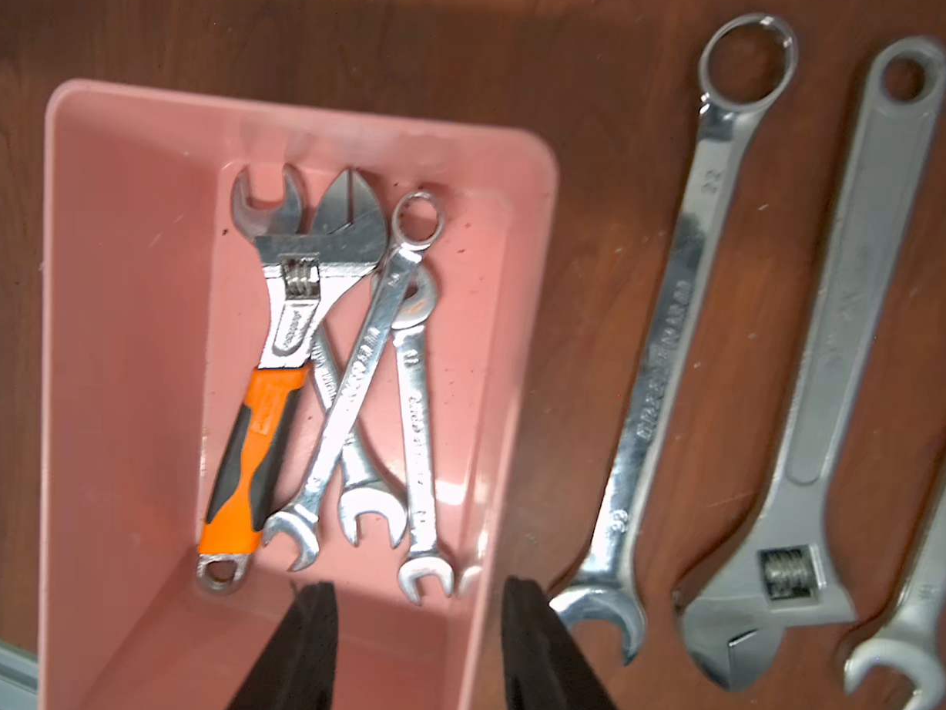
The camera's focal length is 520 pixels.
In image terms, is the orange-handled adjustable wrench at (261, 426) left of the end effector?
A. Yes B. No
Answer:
A
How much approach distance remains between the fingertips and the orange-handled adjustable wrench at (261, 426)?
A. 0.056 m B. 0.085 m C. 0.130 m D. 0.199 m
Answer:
C
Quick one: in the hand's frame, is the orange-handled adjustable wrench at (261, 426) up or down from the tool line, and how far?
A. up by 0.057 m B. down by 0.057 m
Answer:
B
